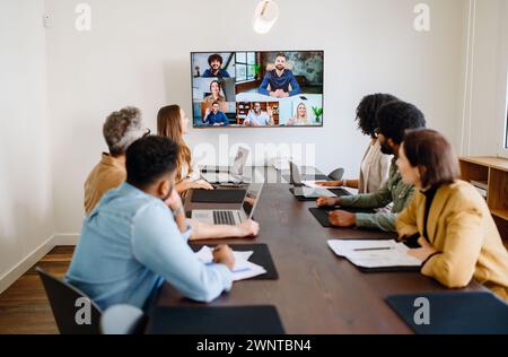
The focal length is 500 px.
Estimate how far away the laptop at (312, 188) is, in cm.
307.6
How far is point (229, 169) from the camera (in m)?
4.02
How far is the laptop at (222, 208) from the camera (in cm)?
250.0
